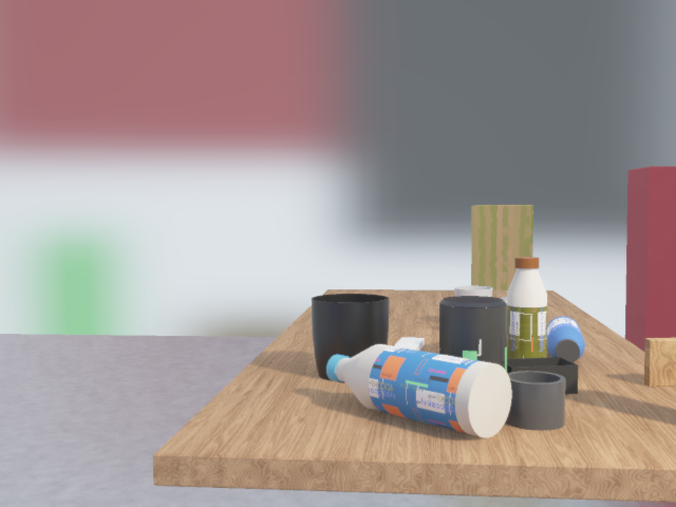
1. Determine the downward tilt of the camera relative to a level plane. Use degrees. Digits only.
4
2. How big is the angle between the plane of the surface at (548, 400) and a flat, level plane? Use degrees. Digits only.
90
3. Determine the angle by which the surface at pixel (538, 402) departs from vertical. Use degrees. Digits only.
0
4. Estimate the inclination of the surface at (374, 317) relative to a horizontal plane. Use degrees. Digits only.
89
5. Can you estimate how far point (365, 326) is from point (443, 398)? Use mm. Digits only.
235
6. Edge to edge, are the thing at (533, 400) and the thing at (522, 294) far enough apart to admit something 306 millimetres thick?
no
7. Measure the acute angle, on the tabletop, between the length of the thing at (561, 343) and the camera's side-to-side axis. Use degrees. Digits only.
76
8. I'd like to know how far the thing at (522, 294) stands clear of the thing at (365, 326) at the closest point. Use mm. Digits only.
150
